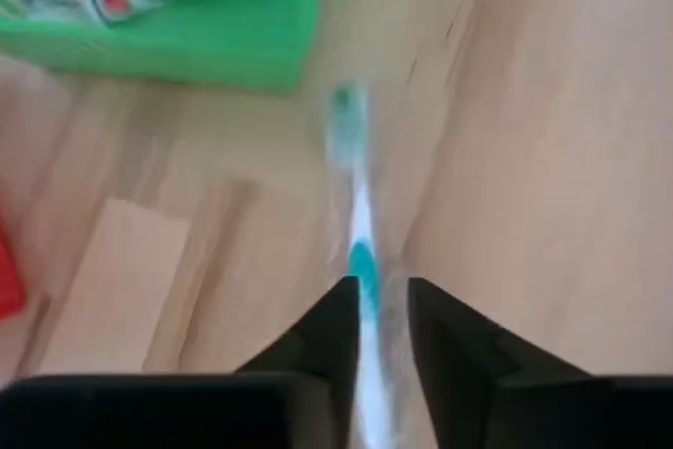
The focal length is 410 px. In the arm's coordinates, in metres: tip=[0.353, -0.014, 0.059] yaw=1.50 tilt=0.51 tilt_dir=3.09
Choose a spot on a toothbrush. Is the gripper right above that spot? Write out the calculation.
Toothbrush: at (354, 237)
Spot straight below the gripper: (374, 296)
Offset right in the picture ~ -0.009 m
Offset up in the picture ~ 0.025 m
Picture right, in the arm's axes = (cos(yaw), sin(yaw)) = (cos(1.50), sin(1.50)) = (0.071, 0.997)
Picture up, in the arm's axes = (-sin(yaw), cos(yaw)) = (-0.997, 0.071)
Move = offset right * picture right + offset up * picture up = -0.009 * (0.071, 0.997) + 0.025 * (-0.997, 0.071) = (-0.026, -0.007) m
Target = tip + move = (0.353, -0.014) + (-0.026, -0.007) = (0.327, -0.021) m
Length of the move = sqrt((-0.026)**2 + (-0.007)**2) = 0.027 m
Lined up (within 0.02 m)? 0.027 >= 0.02, so no
